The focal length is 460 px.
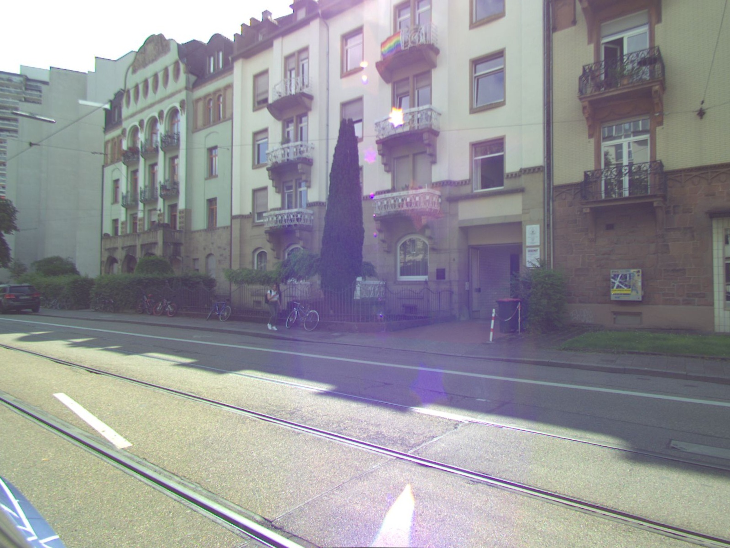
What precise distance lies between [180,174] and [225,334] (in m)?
20.7

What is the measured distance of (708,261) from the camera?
45.4ft

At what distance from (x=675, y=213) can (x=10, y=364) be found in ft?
59.1

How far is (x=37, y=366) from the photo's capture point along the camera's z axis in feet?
28.8

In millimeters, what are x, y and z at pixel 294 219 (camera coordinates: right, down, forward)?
(-3776, -2829, 24540)

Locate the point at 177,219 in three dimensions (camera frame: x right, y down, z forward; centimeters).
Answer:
(-1339, -380, 3285)

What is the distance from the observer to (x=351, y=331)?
14846 mm

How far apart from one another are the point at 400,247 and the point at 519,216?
5.82m

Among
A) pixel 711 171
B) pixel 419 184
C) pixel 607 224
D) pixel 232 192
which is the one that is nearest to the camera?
pixel 711 171

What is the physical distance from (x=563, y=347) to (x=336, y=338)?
658 cm

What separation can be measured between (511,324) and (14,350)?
13368 millimetres

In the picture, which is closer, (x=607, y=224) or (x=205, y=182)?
(x=607, y=224)

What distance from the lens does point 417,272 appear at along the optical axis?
20.8 metres

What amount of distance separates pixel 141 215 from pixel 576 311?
3269 centimetres

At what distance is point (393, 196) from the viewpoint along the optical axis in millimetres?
19565

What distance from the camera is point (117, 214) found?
1579 inches

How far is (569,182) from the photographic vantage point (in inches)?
649

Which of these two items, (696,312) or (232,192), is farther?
(232,192)

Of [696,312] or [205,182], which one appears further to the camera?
[205,182]

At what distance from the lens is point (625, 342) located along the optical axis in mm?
10653

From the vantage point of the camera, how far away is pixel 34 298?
27560 millimetres

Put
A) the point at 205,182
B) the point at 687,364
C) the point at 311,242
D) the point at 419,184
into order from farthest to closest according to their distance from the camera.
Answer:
1. the point at 205,182
2. the point at 311,242
3. the point at 419,184
4. the point at 687,364

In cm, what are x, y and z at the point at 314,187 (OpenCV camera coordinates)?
(-271, -449, 2436)
